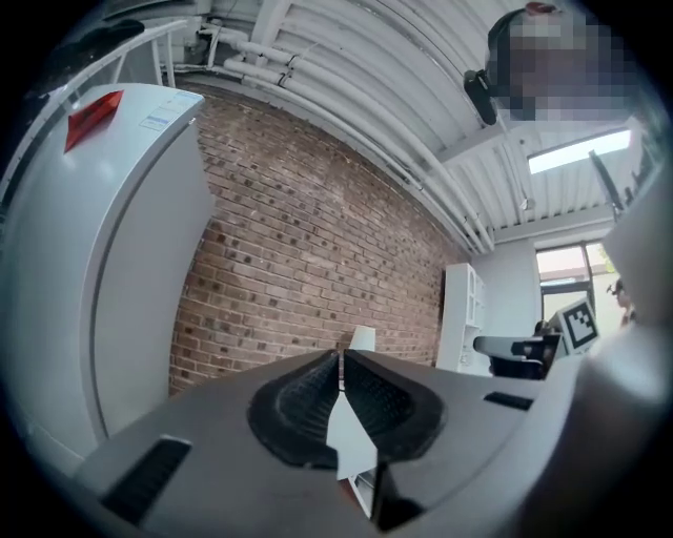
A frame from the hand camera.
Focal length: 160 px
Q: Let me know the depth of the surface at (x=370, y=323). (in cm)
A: Close to 107.5 cm.
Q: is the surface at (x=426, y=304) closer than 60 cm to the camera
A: Nope.
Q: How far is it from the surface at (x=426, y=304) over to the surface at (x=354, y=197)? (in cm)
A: ~121.9 cm
